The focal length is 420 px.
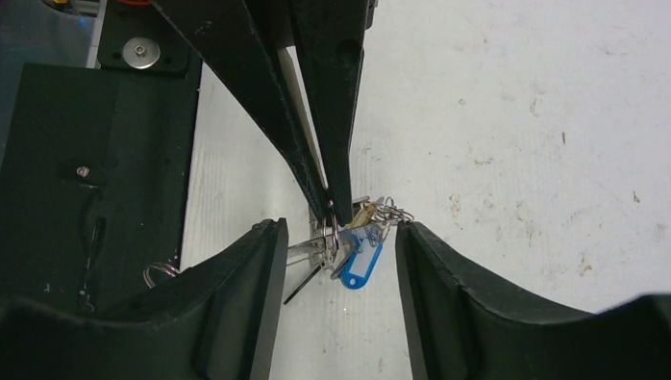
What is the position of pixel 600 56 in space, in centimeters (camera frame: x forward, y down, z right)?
(43.4, -14.4, 28.7)

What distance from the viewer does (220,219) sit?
1.097ft

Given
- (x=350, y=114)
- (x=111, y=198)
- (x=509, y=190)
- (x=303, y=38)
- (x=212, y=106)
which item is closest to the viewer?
(x=303, y=38)

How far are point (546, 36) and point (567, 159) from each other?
0.14m

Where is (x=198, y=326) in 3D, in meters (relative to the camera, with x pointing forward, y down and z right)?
(0.067, 0.022, -0.022)

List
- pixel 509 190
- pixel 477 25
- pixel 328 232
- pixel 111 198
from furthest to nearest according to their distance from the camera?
1. pixel 477 25
2. pixel 509 190
3. pixel 111 198
4. pixel 328 232

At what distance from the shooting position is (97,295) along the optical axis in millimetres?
308

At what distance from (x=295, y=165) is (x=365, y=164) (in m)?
0.22

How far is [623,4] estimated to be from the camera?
45.7cm

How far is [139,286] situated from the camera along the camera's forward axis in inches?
12.38

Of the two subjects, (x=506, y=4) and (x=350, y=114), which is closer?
(x=350, y=114)

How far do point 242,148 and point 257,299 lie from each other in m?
0.26

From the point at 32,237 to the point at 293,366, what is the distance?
213 millimetres

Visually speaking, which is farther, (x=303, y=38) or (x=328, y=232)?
(x=328, y=232)

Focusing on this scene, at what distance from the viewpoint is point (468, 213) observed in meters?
0.37

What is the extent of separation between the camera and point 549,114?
406 mm

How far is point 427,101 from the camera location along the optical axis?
38.7 cm

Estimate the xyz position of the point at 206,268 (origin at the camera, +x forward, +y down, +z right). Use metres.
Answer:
(0.098, 0.018, -0.030)

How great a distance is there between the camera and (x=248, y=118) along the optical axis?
35.6 cm

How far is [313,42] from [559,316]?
8.8 centimetres

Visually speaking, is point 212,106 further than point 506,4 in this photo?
No

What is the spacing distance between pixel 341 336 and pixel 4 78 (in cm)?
33.5

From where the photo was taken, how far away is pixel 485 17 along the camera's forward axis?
0.42m
